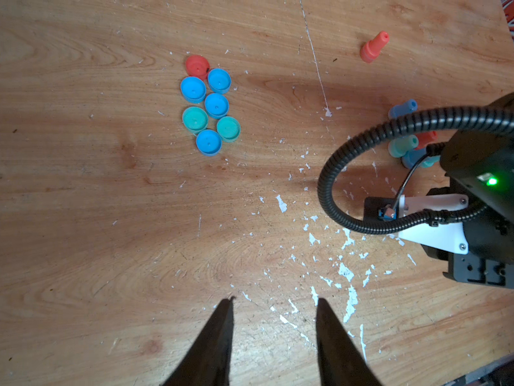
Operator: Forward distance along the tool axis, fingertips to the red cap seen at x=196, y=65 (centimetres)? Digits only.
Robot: 21.7
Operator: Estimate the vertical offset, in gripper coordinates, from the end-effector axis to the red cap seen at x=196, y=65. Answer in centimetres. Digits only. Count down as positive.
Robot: -9.3
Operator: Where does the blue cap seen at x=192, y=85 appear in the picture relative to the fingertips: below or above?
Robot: Above.
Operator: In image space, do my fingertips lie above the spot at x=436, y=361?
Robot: Yes.
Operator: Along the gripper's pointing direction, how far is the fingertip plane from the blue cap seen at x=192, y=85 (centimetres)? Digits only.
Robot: 20.1
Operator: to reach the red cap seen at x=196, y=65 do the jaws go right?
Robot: No.
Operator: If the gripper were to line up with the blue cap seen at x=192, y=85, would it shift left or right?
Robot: left
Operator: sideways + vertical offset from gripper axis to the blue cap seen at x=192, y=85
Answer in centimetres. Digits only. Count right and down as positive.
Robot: (-8.9, -7.4)
